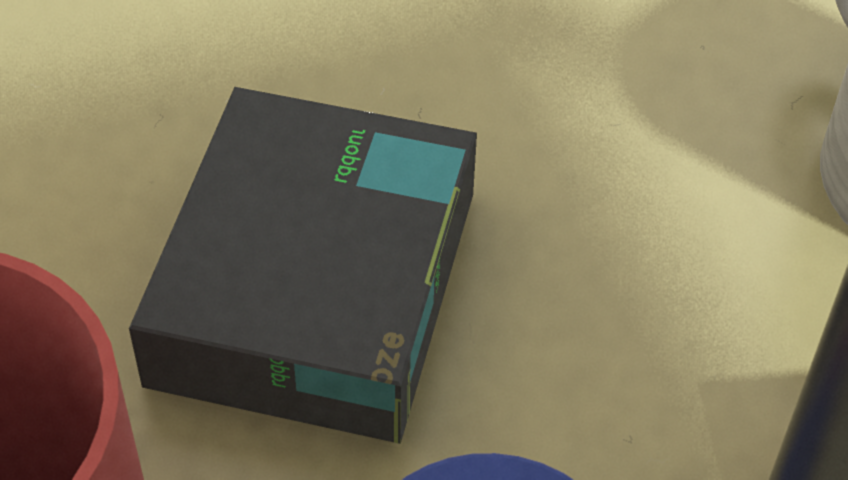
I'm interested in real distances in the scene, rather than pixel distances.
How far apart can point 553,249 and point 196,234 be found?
0.360ft

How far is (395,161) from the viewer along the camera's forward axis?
466 mm

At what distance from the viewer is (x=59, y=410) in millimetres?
389

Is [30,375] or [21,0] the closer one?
[30,375]

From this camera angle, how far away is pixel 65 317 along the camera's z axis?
34.8 cm

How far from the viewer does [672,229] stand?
0.491 m

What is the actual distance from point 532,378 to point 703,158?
10.2 cm

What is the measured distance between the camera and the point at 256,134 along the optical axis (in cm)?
47.2

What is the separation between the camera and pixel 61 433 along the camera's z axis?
0.399 meters

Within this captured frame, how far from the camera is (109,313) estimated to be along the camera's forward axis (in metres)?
0.468

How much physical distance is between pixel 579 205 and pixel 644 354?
58 millimetres

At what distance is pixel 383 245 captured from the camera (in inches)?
17.60

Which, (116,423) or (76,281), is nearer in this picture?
(116,423)

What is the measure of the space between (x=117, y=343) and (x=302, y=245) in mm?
63

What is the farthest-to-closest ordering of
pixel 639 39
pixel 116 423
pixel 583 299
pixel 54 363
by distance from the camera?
pixel 639 39 > pixel 583 299 > pixel 54 363 > pixel 116 423

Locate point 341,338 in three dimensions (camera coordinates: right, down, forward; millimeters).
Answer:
(-22, 26, 427)

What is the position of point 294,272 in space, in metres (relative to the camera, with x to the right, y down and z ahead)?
(-0.036, 0.009, 0.441)

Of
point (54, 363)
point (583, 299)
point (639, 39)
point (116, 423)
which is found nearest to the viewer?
point (116, 423)

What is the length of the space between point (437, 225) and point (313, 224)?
0.115 feet

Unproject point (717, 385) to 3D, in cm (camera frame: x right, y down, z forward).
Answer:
(8.4, 4.1, 45.6)

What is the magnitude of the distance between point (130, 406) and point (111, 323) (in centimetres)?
3.0

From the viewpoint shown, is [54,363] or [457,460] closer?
[457,460]

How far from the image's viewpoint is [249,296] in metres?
0.435
